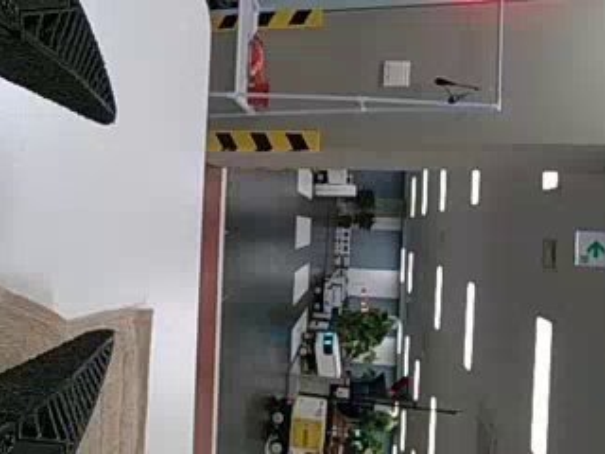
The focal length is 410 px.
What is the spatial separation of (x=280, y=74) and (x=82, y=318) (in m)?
1.982

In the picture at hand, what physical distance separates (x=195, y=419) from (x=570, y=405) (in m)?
2.854

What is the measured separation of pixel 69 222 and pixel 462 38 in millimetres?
2114

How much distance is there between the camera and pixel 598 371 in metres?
2.948

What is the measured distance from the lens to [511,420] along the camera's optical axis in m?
4.441

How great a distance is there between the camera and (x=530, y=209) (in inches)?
166.70

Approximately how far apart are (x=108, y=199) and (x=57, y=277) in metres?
0.083

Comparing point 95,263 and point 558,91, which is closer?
point 95,263

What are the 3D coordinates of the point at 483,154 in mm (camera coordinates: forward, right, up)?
(2155, 925, 375)

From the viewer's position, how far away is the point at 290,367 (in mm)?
6586

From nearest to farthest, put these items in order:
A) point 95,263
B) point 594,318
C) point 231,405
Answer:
point 95,263
point 594,318
point 231,405

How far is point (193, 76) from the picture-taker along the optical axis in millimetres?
496

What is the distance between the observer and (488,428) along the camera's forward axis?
16.772 ft

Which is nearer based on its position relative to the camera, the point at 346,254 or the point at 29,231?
the point at 29,231

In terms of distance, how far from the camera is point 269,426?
5.085 metres

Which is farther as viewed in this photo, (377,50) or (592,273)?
(592,273)

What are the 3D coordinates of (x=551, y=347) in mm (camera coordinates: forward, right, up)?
(3640, 2138, -1037)

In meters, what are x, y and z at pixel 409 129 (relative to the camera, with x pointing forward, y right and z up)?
(1.998, 0.510, 0.469)

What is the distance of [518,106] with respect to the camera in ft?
6.319

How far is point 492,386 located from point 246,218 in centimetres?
372.1

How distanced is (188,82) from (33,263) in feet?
0.981

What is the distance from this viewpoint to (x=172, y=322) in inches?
18.53

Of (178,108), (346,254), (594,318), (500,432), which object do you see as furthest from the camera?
(346,254)
